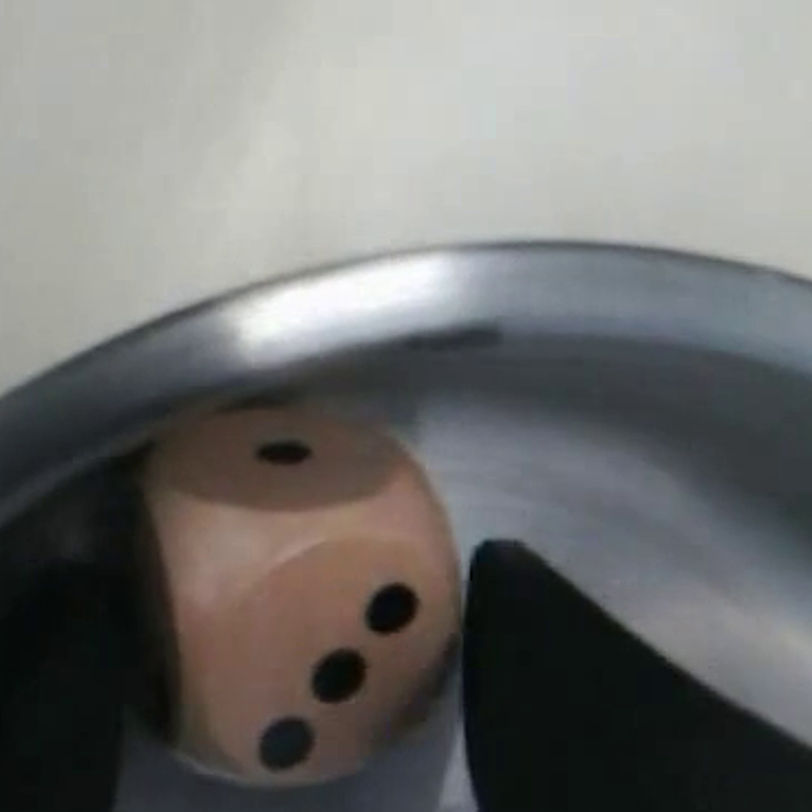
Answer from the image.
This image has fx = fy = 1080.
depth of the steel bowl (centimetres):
10.0
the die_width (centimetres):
3.1
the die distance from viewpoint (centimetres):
9.9
